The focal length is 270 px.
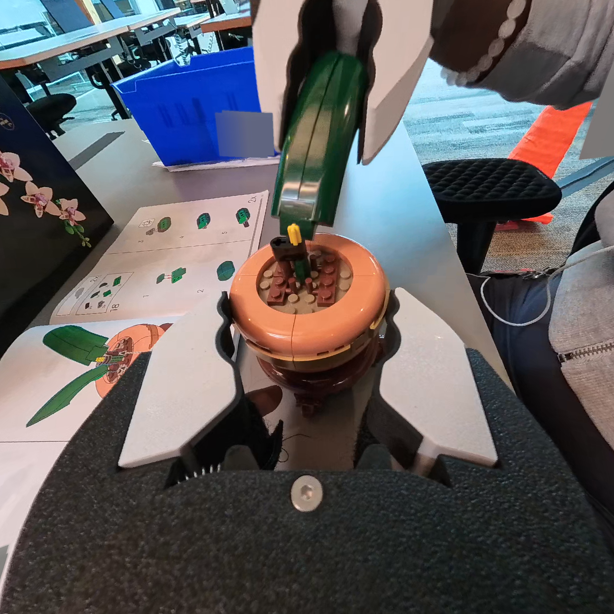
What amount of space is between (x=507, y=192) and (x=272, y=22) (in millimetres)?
349

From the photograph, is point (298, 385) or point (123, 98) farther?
point (123, 98)

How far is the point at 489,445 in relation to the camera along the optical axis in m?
0.061

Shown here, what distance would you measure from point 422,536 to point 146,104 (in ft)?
1.564

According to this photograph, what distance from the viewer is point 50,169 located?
0.262 meters

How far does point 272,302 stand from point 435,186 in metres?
0.354

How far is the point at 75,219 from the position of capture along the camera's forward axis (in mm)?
286

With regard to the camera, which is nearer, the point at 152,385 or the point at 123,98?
the point at 152,385

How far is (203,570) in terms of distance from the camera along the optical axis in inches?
1.62

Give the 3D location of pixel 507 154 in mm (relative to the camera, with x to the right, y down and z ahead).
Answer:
(1258, -956, 1672)

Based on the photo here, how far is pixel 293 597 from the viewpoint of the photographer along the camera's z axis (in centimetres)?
3.9

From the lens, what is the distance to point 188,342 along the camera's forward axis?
9.2 centimetres

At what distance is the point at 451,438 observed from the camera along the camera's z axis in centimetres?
6.2

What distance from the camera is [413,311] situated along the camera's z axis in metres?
0.106

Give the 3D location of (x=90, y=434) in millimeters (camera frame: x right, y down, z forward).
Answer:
(-52, 31, 64)

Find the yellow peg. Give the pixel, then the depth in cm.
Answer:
[293, 233], 11.6 cm

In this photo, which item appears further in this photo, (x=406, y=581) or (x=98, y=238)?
(x=98, y=238)
